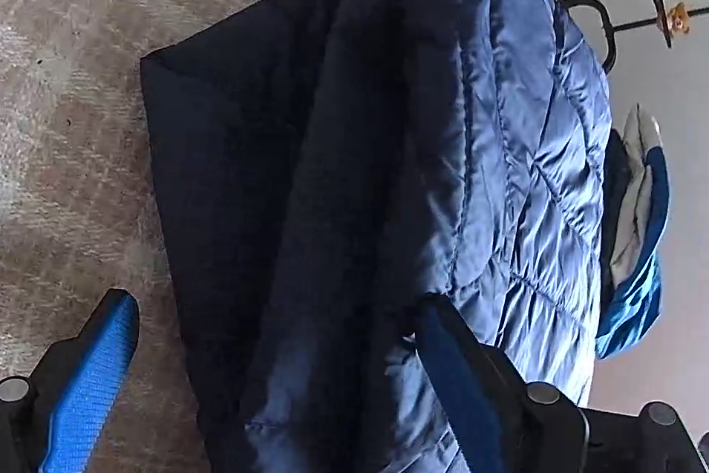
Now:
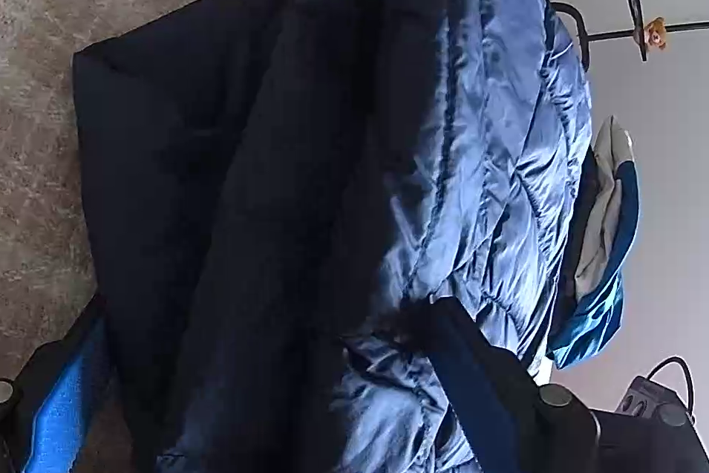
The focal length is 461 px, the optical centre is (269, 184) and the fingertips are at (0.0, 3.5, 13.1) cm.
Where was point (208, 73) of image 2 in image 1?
[257, 76]
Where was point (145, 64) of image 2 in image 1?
[202, 68]
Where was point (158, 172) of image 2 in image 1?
[220, 160]
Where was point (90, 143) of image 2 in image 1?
[153, 132]
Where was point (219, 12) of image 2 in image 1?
[263, 22]
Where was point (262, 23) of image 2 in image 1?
[300, 30]
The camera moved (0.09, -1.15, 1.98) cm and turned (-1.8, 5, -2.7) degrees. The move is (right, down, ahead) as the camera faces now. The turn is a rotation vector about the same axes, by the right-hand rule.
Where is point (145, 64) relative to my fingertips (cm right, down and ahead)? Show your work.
Match in image 1: (202, 68)
Lens distortion: small
With the camera's turn undone = (202, 68) rotated by (1.8, -5, 2.7) degrees = (166, 46)
Shift in x = 166 - 145 = 21 px
Pixels from centre = 166 - 269 = -103 px
Depth = (focal length * move right - pixels from centre * move ahead) / shift = (461 * 0.09 - (-103) * 1.98) / 21 = (41.49 - (-203.94)) / 21 = 245.43 / 21 = 11.7 cm
Right of the camera ~ -3.3 cm
Down from the camera ~ -3.2 cm
From the fingertips = (right, down, depth) - fingertips = (-3.3, -3.2, 11.7) - (0.0, 3.5, 13.1) = (-3.3, -6.7, -1.4) cm
Between the fingers? no
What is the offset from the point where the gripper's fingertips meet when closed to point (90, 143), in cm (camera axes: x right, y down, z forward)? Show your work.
Match in image 1: (153, 132)
Lens distortion: small
With the camera's turn undone = (153, 132) rotated by (1.8, -5, 2.7) degrees = (112, 109)
Shift in y = 109 - 143 = -34 px
Pixels from centre = 109 - 184 = -75 px
Depth = (focal length * move down - pixels from centre * move ahead) / shift = (461 * (-1.15) - (-75) * 1.98) / (-34) = (-530.15 - (-148.5)) / (-34) = -381.65 / (-34) = 11.2 cm
Right of the camera ~ -4.6 cm
Down from the camera ~ -1.1 cm
From the fingertips = (right, down, depth) - fingertips = (-4.6, -1.1, 11.2) - (0.0, 3.5, 13.1) = (-4.6, -4.6, -1.9) cm
Between the fingers? no
